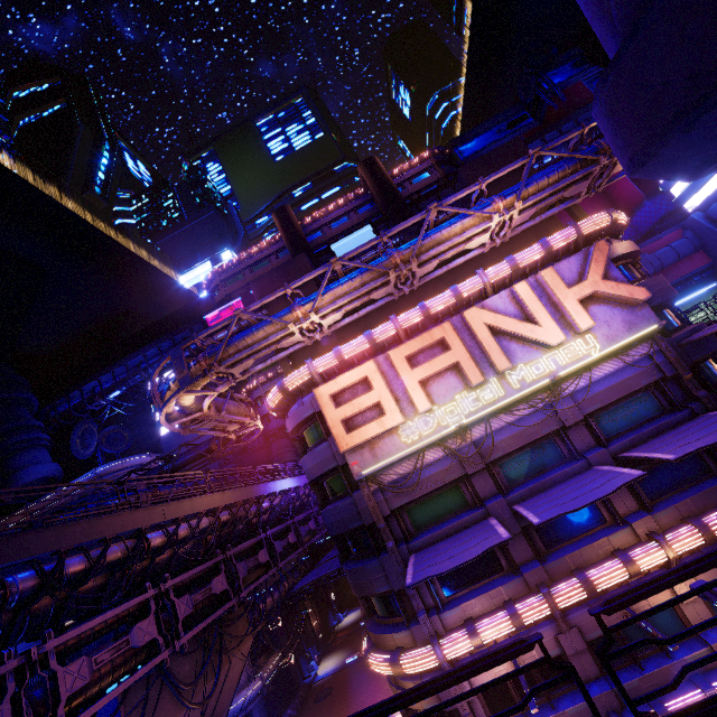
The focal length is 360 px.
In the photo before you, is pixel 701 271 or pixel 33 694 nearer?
pixel 33 694

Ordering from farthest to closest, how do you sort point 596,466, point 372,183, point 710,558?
point 372,183 → point 596,466 → point 710,558

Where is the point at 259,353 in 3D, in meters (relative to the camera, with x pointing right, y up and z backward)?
(-4.76, 0.24, -17.20)

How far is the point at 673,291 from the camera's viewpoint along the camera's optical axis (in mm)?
17953

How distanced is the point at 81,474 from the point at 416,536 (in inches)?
2671

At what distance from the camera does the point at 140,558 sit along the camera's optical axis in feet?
42.7

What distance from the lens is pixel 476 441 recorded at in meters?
17.2

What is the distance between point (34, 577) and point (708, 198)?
62402mm

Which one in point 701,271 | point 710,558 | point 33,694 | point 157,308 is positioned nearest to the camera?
point 710,558

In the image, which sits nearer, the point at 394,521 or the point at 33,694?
the point at 33,694

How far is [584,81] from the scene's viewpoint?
2057 inches

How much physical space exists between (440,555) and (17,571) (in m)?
13.8

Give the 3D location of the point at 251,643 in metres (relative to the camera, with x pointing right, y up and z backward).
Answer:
(-6.94, -18.49, -23.25)

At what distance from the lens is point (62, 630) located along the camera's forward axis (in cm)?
1252

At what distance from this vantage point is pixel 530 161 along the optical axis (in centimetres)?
1562

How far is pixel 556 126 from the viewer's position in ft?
161

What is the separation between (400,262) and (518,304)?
6262 millimetres

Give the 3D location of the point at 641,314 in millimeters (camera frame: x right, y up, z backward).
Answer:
(12785, 2000, -16203)

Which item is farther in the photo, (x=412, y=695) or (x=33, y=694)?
(x=33, y=694)

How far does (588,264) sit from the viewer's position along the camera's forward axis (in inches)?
654

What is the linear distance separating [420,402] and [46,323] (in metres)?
81.0

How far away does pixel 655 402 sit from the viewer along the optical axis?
16812mm

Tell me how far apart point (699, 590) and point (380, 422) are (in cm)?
1356
